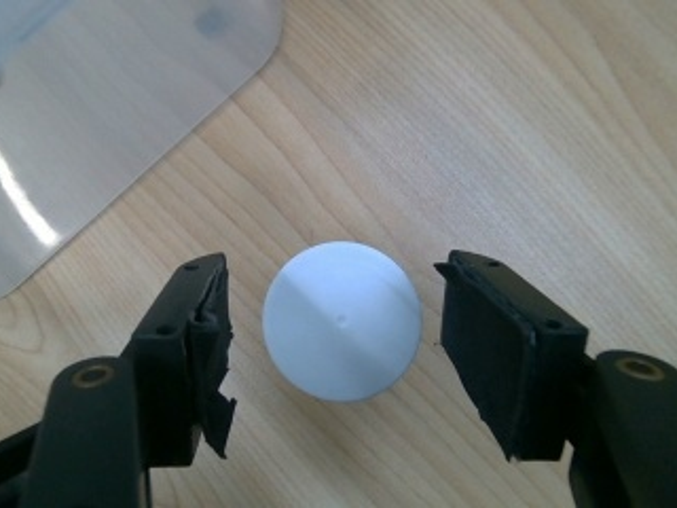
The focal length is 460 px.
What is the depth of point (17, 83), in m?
0.177
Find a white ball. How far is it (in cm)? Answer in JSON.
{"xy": [341, 305], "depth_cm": 11.2}
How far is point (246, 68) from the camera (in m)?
0.176
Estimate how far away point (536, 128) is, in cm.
17.3
